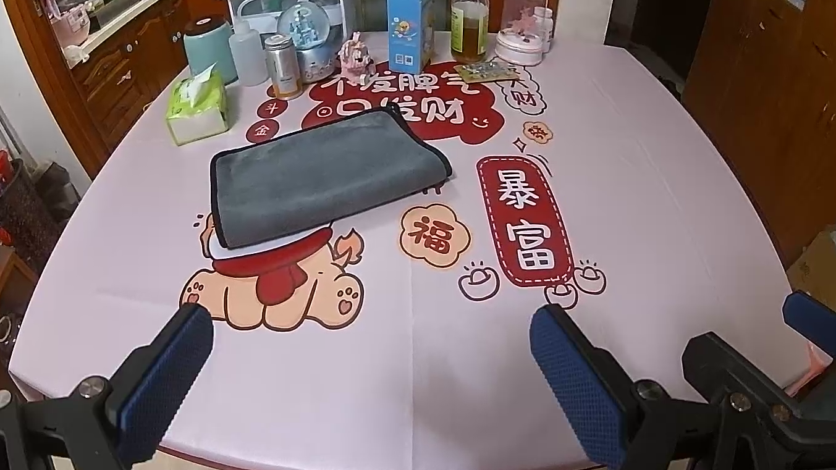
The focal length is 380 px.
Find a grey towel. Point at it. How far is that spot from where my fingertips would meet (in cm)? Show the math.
Where the fingertips would meet: pixel (367, 298), depth ≈ 13.1 cm
Grey towel: pixel (320, 176), depth ≈ 49.7 cm
Ahead = object depth - fingertip depth = 49.7 - 13.1 = 36.6 cm
Right of the fingertips ≈ -6.1 cm
Down from the fingertips ≈ -6.5 cm
Straight-line distance = √(ahead² + right² + down²) = √(36.6² + (-6.1)² + (-6.5)²) = 37.7 cm
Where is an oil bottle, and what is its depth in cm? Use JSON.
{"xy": [469, 19], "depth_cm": 65.3}
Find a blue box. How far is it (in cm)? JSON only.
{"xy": [410, 28], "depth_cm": 63.5}
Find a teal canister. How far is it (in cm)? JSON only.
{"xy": [209, 47], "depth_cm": 66.2}
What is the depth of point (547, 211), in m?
0.449
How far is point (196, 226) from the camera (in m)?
0.471
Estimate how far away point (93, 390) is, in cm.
6.3
